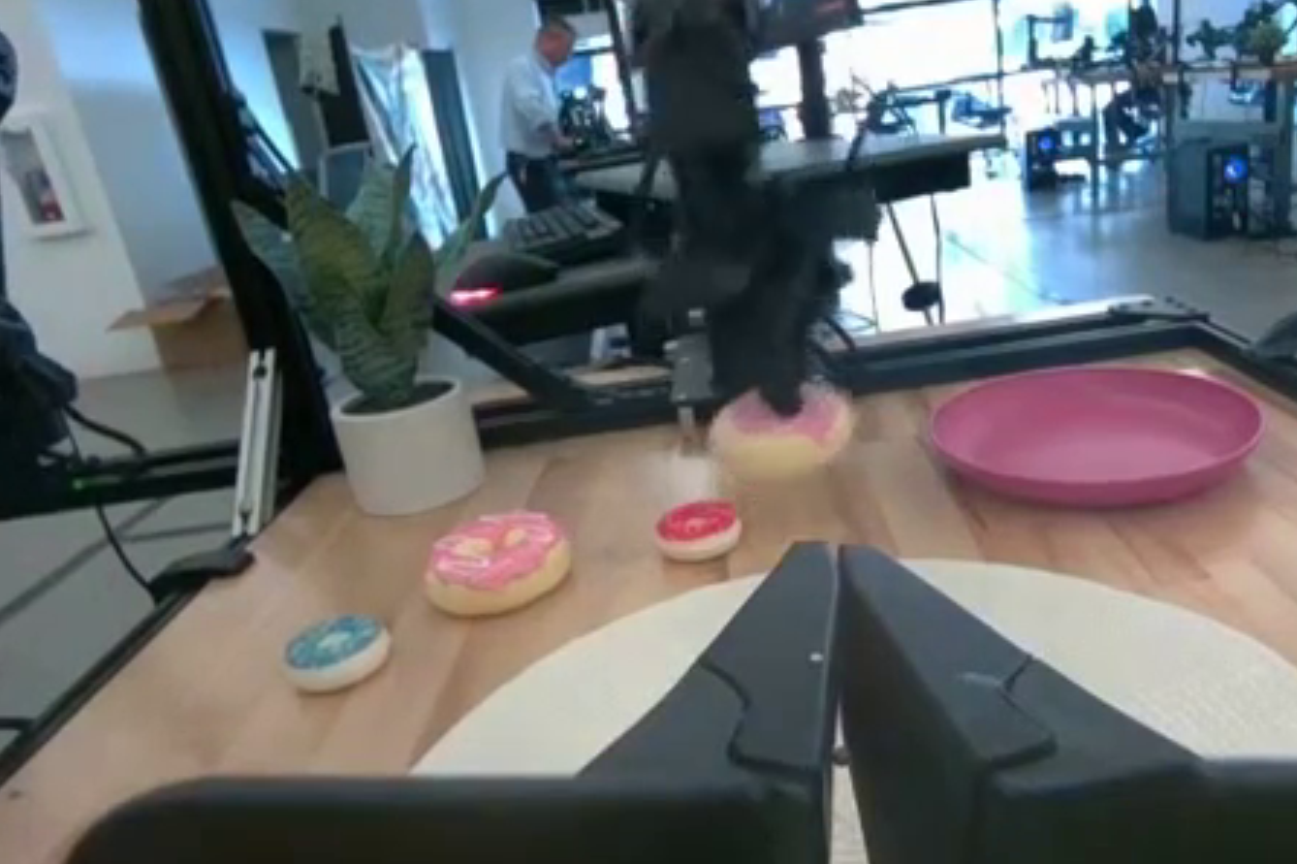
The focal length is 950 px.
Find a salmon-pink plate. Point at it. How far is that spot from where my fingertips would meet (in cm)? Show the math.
Where the fingertips would meet: pixel (845, 587), depth ≈ 10.9 cm
Salmon-pink plate: pixel (1065, 434), depth ≈ 61.9 cm
Forward = object depth - fingertip depth = 61.9 - 10.9 = 51.0 cm
Right of the fingertips ≈ 19.4 cm
Down from the fingertips ≈ -1.3 cm
Distance = √(forward² + right² + down²) = √(51.0² + 19.4² + (-1.3)²) = 54.6 cm
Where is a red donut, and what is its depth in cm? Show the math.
Pixel: (696, 530)
Opposite edges: (655, 530), (740, 530)
Span in pixels = 740 - 655 = 85 px
True span ≈ 4.9 cm
Distance from the camera = focal length · true span / span in pixels = 950 · 4.9 / 85 = 54.8 cm
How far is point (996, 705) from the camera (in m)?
0.067
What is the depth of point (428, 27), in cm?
400.5
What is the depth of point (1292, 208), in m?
4.514
